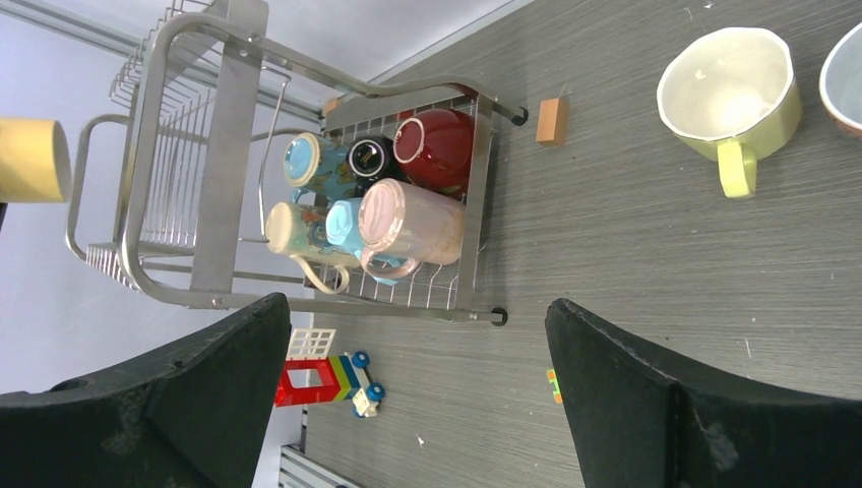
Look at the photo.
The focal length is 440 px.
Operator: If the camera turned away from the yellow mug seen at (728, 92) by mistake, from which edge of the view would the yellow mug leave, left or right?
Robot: right
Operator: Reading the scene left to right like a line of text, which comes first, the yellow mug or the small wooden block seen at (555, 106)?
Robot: the small wooden block
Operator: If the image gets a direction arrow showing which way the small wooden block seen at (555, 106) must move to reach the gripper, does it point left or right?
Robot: left
